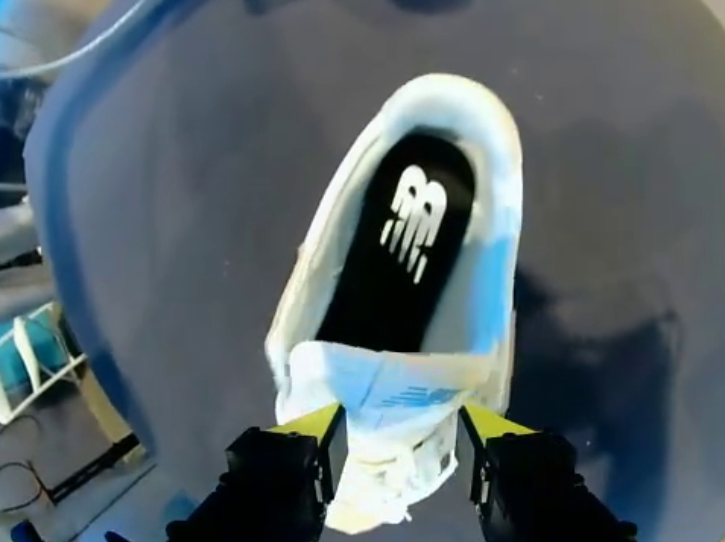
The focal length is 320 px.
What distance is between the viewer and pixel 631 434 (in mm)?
185

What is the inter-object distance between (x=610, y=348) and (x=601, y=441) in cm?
9.1

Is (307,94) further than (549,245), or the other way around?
(307,94)

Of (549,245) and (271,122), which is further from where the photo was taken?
(271,122)

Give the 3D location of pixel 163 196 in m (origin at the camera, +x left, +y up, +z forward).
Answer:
(0.186, 0.070, 0.250)

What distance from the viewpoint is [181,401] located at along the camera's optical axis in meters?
0.264

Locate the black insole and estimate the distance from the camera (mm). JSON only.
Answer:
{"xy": [405, 249], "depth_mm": 176}

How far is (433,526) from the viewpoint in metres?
0.226

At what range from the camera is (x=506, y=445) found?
71 millimetres

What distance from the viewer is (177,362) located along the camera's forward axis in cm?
26.0

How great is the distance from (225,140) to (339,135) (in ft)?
0.328

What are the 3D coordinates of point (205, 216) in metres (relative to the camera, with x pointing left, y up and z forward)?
(0.131, 0.046, 0.242)

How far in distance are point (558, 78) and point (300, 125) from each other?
204mm

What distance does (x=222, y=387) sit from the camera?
0.823 ft

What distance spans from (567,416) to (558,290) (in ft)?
0.351

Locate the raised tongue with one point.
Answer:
(397,410)

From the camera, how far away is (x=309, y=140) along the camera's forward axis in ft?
0.725

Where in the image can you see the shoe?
(488,219)

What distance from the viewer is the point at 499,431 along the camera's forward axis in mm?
77

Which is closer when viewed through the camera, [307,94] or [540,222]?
[540,222]
